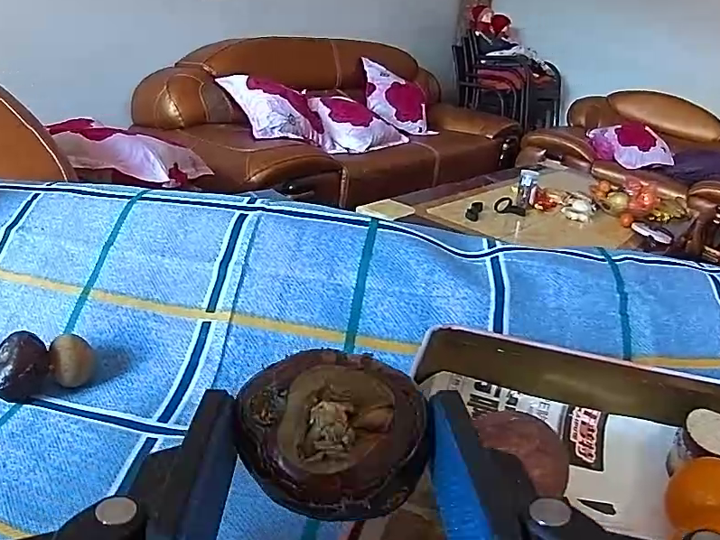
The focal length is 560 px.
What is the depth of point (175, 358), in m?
0.286
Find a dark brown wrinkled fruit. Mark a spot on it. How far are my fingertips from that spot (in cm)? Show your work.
Where the fingertips would meet: at (331, 413), depth ≈ 12.9 cm
Dark brown wrinkled fruit: at (332, 435), depth ≈ 10.1 cm
Forward = object depth − fingertip depth = 10.1 − 12.9 = -2.8 cm
Right of the fingertips ≈ 0.0 cm
Down from the fingertips ≈ -0.4 cm
Total distance = √(forward² + right² + down²) = √((-2.8)² + 0.0² + (-0.4)²) = 2.8 cm
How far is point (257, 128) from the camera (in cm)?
215.4
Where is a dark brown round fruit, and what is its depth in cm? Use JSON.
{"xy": [524, 435], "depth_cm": 18.5}
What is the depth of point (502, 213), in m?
1.611
